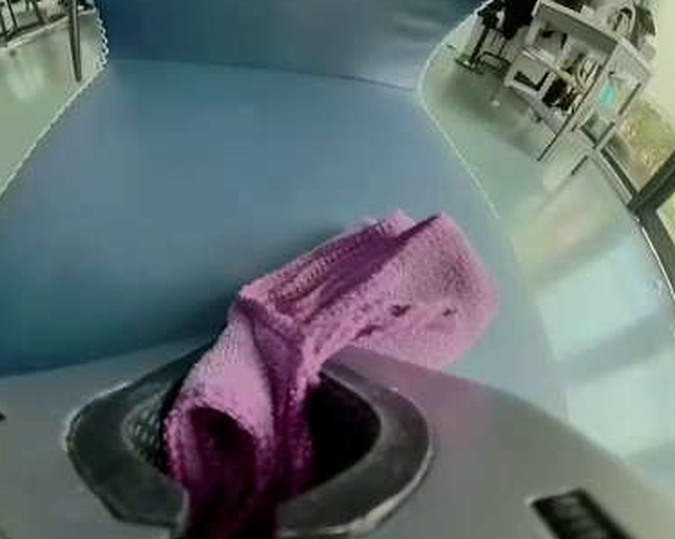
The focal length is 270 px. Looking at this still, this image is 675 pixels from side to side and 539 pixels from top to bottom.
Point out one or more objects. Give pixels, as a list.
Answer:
- cloth [342, 308]

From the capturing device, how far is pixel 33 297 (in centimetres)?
9.2

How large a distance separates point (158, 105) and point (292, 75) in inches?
5.75

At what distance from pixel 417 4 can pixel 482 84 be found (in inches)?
97.41

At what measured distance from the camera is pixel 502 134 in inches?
58.72

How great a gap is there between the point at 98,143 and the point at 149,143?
0.04 meters

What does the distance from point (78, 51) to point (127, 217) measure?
1.34m

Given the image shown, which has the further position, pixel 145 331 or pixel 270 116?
pixel 270 116

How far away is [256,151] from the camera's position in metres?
0.18

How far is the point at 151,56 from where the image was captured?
0.18 m

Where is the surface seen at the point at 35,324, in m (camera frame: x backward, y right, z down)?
(-0.089, -0.147, 0.041)

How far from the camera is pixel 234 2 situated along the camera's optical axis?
16.1cm

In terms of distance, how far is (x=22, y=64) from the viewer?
0.60m

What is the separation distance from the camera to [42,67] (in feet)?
2.08

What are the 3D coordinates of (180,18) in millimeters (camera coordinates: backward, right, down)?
(-156, -136, -233)

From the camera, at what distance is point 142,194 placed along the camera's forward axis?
0.14 metres

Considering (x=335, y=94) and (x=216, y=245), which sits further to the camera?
(x=335, y=94)

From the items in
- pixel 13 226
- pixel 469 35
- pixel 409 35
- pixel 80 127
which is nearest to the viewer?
pixel 13 226
